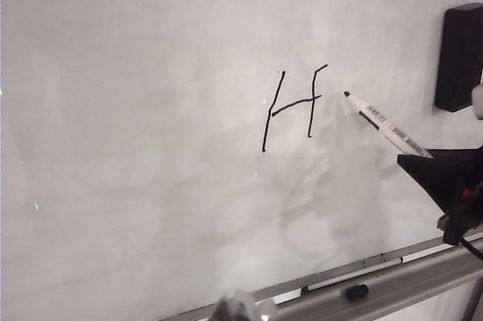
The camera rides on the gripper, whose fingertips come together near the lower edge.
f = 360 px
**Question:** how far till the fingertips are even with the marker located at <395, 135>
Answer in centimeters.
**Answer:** 19.5

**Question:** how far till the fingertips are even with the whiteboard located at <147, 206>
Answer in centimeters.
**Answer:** 14.5

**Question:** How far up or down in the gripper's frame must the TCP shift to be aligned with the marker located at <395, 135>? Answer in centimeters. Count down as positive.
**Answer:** -3.6

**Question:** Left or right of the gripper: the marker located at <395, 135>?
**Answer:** right

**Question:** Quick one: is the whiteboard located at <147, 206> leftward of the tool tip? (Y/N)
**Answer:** Y

